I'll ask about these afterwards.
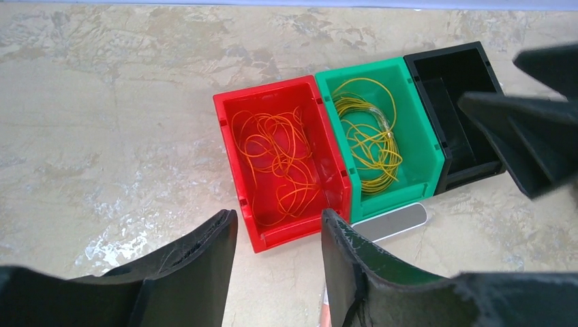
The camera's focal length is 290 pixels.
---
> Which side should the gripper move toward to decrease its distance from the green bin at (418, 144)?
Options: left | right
right
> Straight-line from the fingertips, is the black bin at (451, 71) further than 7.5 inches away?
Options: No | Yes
Yes
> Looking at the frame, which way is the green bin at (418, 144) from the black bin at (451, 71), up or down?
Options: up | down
down
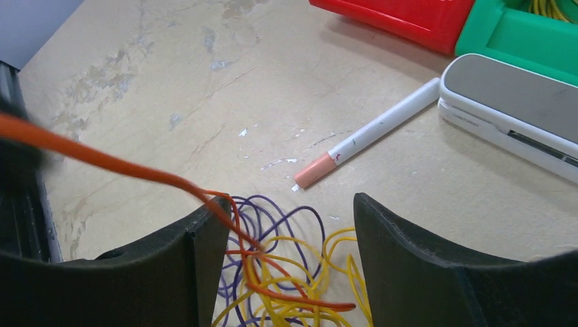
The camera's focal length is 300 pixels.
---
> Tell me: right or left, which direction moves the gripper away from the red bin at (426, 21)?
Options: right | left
left
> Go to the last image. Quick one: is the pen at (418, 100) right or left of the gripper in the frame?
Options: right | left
right
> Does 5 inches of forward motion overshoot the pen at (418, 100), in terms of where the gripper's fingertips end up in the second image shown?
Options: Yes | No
Yes
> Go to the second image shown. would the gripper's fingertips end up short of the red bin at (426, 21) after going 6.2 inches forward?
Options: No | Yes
No
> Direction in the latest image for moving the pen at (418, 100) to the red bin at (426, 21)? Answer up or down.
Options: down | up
up
